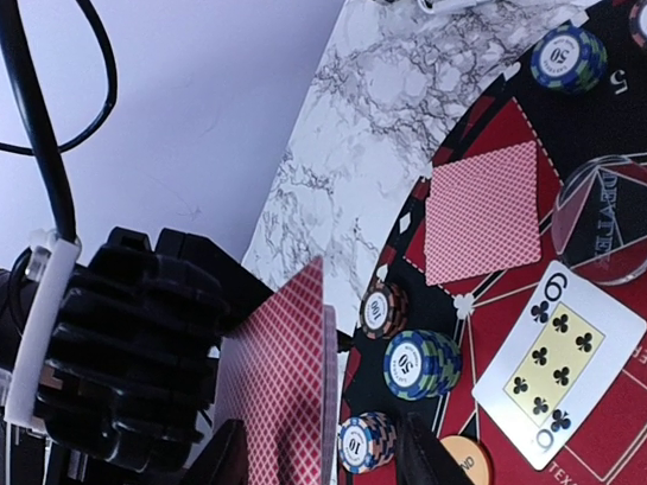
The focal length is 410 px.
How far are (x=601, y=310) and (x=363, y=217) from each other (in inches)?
8.89

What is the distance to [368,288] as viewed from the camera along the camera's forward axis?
32.1 centimetres

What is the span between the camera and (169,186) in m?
0.598

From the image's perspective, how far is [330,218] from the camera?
409mm

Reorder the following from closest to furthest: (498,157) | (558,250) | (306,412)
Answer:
(306,412) → (558,250) → (498,157)

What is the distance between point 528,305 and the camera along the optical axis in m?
0.194

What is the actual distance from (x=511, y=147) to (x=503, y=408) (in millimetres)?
149

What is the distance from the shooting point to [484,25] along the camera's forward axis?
0.262 meters

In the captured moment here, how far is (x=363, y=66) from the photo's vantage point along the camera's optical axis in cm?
41.8

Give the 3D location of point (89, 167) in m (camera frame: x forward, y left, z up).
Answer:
(0.540, 0.351, 0.110)

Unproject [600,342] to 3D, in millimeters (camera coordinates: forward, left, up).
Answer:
(154, -126, -46)

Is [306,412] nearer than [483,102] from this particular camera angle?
Yes

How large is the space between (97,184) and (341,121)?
0.386 metres

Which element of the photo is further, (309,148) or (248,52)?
(248,52)

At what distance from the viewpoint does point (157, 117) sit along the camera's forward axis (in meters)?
0.541

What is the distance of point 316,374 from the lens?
90 mm

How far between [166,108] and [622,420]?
604mm

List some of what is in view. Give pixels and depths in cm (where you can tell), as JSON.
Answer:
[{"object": "clear disc", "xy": [608, 221]}, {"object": "face-down card", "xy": [482, 210], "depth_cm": 23.7}]
